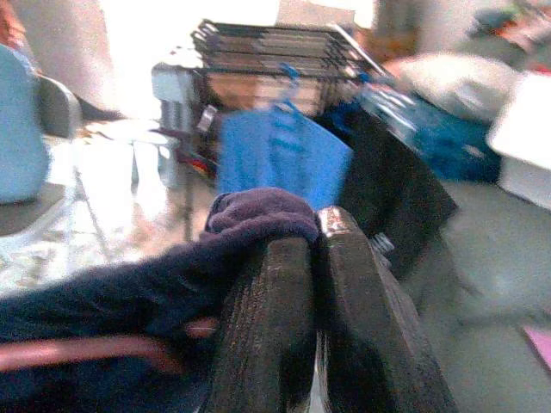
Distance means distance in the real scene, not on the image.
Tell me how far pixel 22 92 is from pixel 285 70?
2.461 ft

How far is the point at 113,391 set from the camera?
9.0cm

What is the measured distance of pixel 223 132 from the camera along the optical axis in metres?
0.899

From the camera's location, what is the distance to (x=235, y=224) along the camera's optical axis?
0.268 ft

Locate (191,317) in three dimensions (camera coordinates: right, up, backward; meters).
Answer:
(-0.020, -0.027, -0.082)

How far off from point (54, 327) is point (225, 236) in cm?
4.5

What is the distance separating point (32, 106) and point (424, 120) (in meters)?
1.106

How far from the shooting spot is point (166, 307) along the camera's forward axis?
81 millimetres

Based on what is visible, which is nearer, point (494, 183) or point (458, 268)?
point (458, 268)

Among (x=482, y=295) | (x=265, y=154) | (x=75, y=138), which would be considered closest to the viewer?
(x=482, y=295)

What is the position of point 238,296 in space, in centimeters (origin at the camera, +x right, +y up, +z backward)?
(-0.7, -1.7, -6.6)

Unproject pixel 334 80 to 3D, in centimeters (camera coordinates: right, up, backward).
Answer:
(13.3, 27.6, -77.2)

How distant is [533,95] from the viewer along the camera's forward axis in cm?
81.4

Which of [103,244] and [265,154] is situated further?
[103,244]

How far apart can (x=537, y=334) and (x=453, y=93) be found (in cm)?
66.4

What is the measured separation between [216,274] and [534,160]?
95.1cm

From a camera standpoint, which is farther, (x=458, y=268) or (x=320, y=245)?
(x=458, y=268)

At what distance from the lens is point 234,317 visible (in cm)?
6.1

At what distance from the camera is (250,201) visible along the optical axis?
0.296 ft

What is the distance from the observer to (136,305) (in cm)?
8.1

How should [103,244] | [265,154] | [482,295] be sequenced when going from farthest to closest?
[103,244] > [265,154] > [482,295]

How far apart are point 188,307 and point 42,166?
1.110 metres

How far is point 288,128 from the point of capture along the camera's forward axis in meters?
0.799
